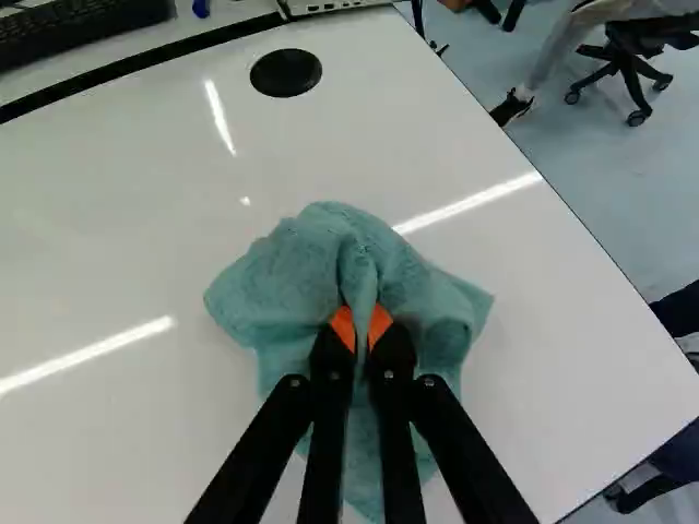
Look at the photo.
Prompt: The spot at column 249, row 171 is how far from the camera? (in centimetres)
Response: It's 27.1 cm away.

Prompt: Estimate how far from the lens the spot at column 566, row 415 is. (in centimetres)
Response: Roughly 18.9 cm.

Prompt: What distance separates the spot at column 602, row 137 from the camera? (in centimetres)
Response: Approximately 129.9 cm.

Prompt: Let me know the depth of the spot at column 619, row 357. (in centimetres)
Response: Approximately 20.3 cm.

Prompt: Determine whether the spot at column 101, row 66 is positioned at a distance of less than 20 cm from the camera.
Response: no

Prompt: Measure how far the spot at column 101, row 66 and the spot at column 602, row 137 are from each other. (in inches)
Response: My estimate is 74.7 in.

